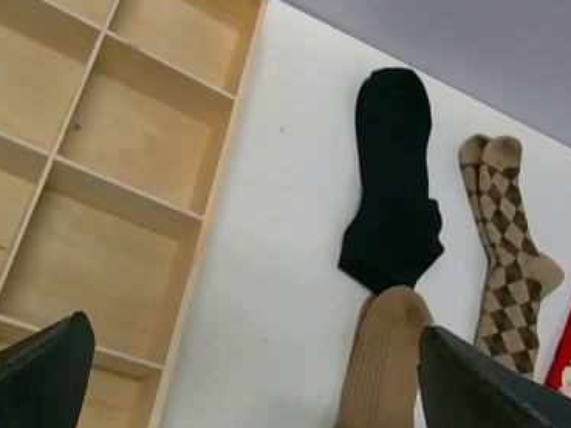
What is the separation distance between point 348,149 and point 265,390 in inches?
9.77

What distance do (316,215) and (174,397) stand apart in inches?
8.10

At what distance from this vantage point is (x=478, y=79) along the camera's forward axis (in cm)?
68.8

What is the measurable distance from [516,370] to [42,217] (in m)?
0.459

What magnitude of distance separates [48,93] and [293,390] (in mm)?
290

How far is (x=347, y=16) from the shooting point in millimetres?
622

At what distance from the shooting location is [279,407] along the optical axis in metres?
0.457

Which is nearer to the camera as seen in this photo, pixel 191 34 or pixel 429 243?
pixel 191 34

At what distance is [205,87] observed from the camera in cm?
47.1

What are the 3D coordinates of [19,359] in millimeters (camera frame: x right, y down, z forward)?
(-49, 27, 109)

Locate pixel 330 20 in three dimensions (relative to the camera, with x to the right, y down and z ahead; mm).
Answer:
(45, -194, 629)

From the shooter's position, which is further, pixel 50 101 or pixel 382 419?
pixel 382 419

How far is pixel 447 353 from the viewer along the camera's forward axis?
0.408ft

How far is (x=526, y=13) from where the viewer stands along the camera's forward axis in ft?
1.965

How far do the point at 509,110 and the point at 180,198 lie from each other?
0.449 m

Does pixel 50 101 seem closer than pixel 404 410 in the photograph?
Yes

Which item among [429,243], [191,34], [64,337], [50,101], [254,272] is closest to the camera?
[64,337]

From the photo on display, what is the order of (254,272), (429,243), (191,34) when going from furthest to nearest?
(429,243) > (191,34) > (254,272)

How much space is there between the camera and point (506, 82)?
2.264 ft

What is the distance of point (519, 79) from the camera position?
683 mm

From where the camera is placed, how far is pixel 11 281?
388mm

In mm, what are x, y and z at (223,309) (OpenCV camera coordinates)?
(-48, 74, 462)

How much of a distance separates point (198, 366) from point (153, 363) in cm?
6.9
